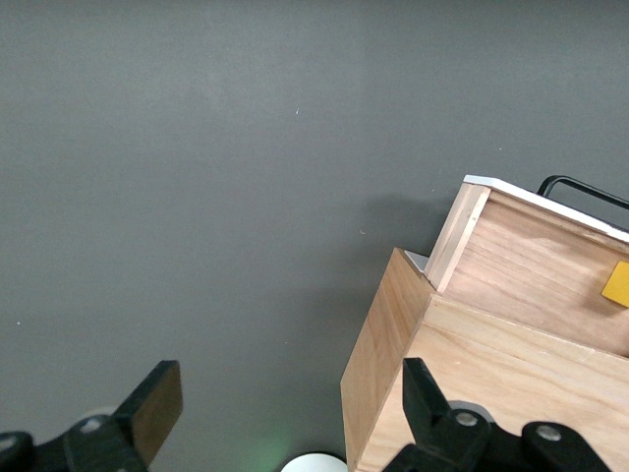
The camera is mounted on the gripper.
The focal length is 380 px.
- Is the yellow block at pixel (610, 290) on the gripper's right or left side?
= right
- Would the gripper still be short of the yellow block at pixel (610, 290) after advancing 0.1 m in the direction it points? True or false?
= true
